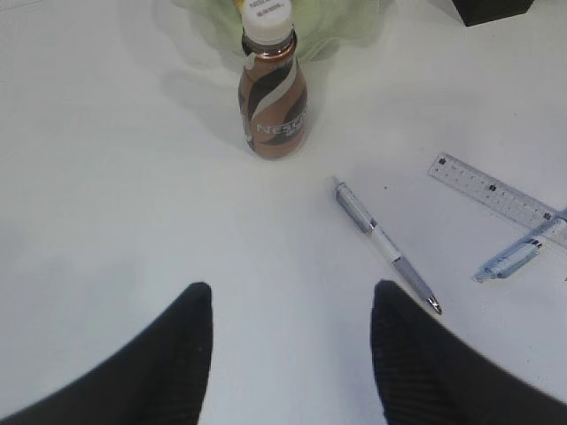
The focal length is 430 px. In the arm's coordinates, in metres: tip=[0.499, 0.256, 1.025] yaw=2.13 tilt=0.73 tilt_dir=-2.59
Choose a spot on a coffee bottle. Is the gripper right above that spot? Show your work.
Coffee bottle: pixel (271, 84)
Spot straight below the gripper: (285, 347)
Offset right in the picture ≈ -0.013 m
Offset up in the picture ≈ 0.175 m
Picture right, in the arm's axes = (cos(yaw), sin(yaw)) = (cos(2.13), sin(2.13)) = (-0.531, 0.848)
Picture up, in the arm's axes = (-sin(yaw), cos(yaw)) = (-0.848, -0.531)
Move = offset right × picture right + offset up × picture up = -0.013 × (-0.531, 0.848) + 0.175 × (-0.848, -0.531) = (-0.141, -0.104) m
Goal = tip + move = (0.499, 0.256) + (-0.141, -0.104) = (0.358, 0.152) m
Distance to move = √((-0.141)² + (-0.104)²) = 0.175 m
Lined up (within 0.02 m)? 0.175 ≥ 0.02, so no
